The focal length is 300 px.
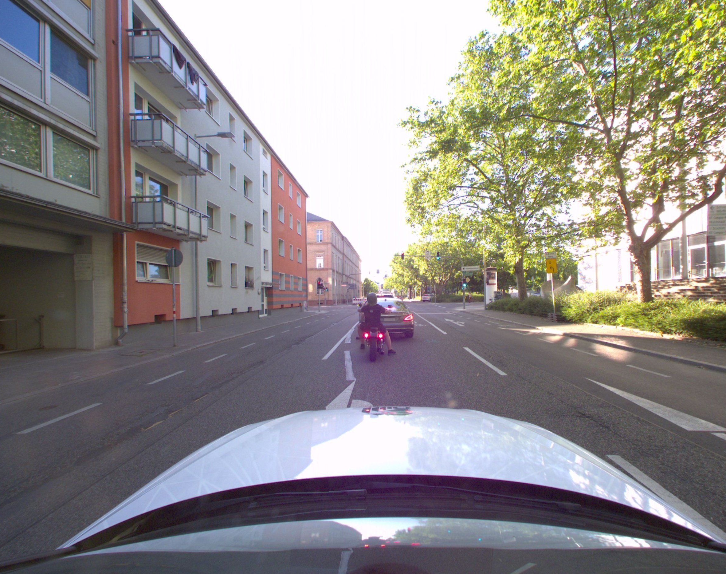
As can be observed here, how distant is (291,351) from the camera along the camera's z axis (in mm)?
8694

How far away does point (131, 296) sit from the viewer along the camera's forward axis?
34.5 feet

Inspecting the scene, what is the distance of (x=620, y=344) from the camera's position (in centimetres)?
814

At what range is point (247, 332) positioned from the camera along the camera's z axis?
13643mm

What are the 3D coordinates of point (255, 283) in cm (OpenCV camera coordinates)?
(-690, -21, 1986)

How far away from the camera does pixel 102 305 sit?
9.67 m

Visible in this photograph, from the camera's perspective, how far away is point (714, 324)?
7.36m

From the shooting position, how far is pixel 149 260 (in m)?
11.7

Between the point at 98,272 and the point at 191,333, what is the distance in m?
4.31

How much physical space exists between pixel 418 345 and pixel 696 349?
6.93m

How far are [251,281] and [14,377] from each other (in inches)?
519

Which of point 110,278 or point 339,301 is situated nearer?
point 110,278

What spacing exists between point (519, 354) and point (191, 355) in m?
9.02

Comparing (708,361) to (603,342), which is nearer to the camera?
(708,361)

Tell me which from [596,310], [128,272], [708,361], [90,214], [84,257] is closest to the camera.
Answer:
[708,361]

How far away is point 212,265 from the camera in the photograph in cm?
1599

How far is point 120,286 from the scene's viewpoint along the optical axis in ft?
33.1

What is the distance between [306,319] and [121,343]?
12.5m

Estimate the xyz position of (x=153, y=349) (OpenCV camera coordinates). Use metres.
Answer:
(-6.47, 1.92, 9.69)

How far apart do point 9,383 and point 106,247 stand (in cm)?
492

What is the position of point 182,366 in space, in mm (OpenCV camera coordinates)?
(-4257, 1864, 7370)

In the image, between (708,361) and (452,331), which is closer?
(708,361)

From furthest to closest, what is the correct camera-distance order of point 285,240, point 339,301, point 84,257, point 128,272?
point 339,301, point 285,240, point 128,272, point 84,257
